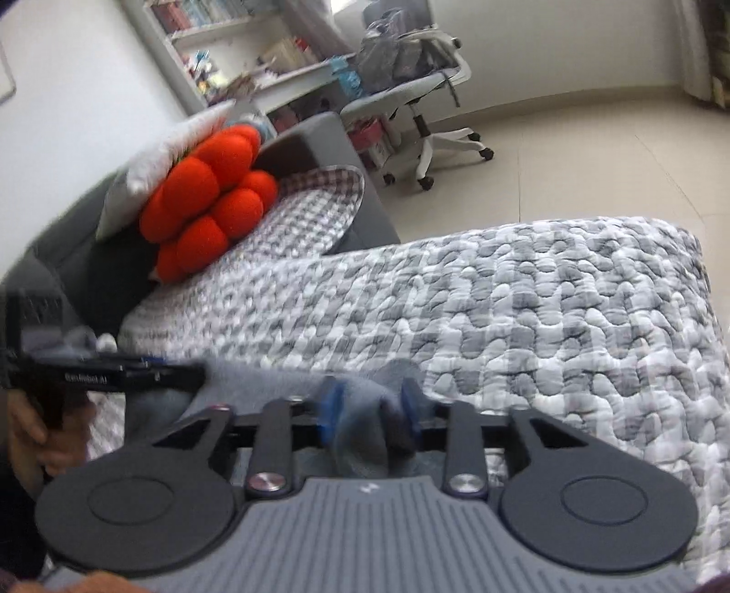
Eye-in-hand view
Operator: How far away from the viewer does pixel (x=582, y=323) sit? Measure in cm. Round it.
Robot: 18
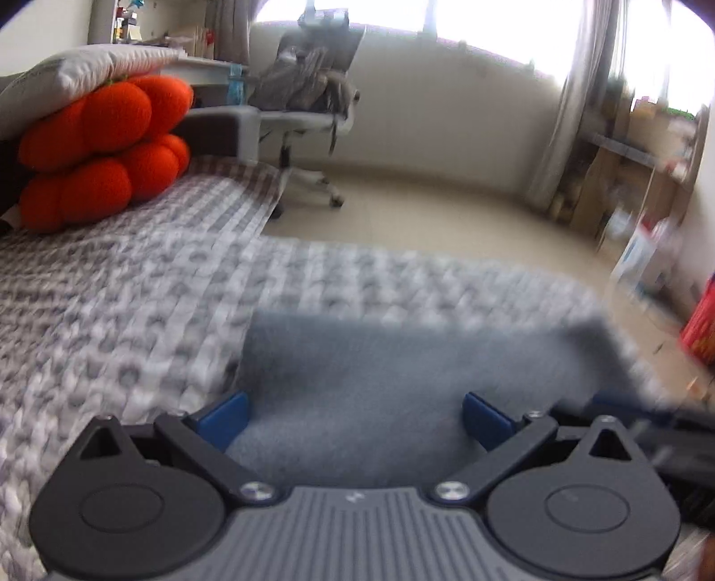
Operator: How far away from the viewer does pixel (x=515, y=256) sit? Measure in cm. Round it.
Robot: 143
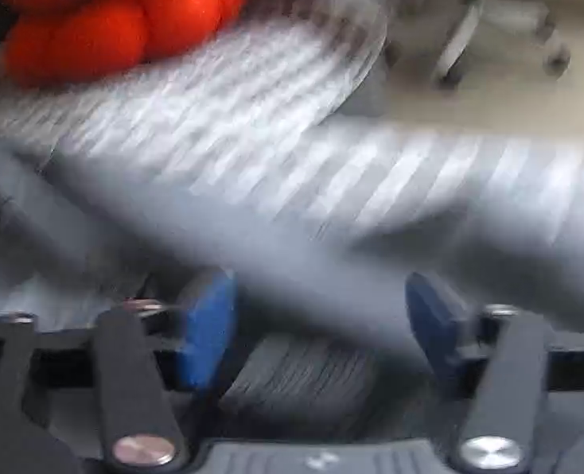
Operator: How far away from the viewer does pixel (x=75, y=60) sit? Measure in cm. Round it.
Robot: 71
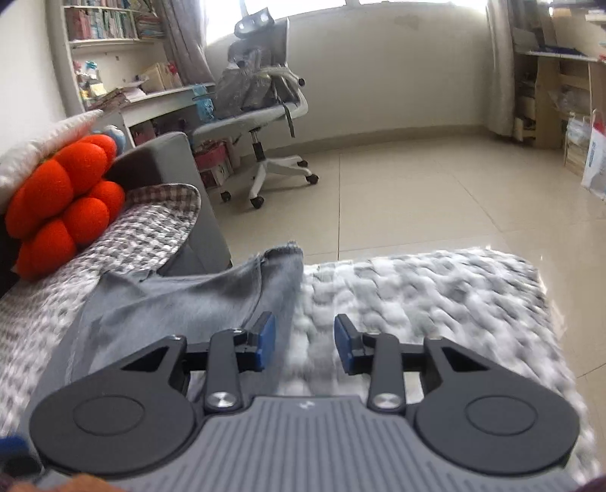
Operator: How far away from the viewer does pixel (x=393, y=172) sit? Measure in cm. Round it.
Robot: 146
